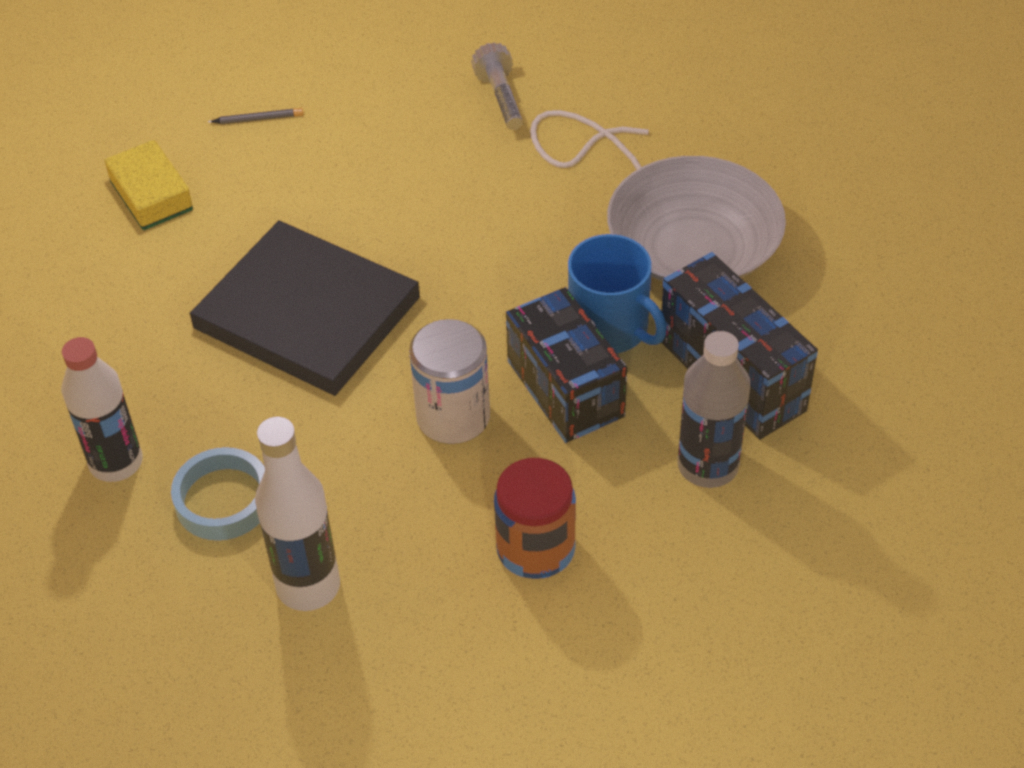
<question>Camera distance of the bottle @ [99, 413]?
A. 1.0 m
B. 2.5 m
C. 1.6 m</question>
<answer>C</answer>
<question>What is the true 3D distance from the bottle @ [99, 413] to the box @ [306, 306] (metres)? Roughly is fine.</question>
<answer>0.3 m</answer>
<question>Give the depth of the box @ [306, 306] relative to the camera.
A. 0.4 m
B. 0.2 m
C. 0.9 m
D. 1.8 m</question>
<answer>D</answer>
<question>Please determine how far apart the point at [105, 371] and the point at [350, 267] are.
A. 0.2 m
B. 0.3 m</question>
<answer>B</answer>
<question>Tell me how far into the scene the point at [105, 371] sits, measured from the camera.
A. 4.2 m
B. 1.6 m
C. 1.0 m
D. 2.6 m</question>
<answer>B</answer>
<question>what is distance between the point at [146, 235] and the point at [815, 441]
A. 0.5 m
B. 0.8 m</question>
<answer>B</answer>
